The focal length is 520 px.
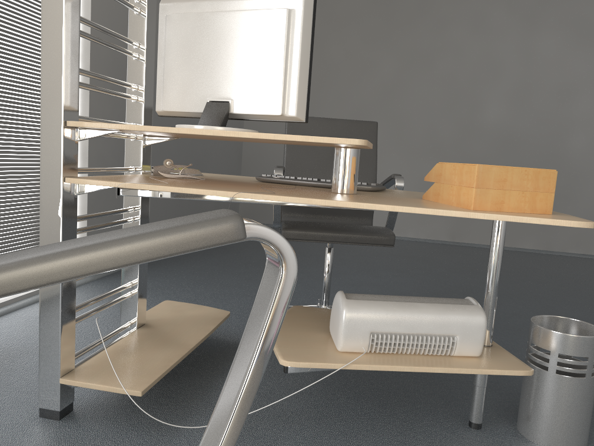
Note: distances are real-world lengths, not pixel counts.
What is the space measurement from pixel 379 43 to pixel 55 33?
4718 millimetres

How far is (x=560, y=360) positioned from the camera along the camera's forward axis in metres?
1.57

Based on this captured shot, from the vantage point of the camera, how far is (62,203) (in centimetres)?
148

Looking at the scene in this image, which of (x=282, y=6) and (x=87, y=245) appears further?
(x=282, y=6)

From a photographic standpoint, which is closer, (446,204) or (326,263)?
(446,204)

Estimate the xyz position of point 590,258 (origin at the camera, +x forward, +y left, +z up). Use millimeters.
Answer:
(5439, -3057, -368)

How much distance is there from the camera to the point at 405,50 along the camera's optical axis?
5609 mm

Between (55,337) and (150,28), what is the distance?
1.11 metres

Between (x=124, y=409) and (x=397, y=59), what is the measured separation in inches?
193

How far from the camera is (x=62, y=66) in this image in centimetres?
143

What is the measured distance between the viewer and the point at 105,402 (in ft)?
5.56

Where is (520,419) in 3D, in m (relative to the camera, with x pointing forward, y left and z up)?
(1.70, -0.73, -0.64)

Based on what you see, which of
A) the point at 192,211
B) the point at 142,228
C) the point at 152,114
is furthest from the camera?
the point at 192,211

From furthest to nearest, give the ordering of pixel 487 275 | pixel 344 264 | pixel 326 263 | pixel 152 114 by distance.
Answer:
1. pixel 344 264
2. pixel 326 263
3. pixel 152 114
4. pixel 487 275

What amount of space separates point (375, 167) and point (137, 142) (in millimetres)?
1252

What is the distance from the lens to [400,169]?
227 inches

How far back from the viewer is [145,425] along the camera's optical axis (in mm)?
1577

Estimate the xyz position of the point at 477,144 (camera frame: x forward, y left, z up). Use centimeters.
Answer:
(558, -192, 84)

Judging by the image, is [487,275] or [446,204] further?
[487,275]

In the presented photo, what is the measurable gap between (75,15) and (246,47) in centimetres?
48

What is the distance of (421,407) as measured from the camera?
1.82 meters

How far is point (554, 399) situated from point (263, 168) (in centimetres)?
476

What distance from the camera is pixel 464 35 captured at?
548cm
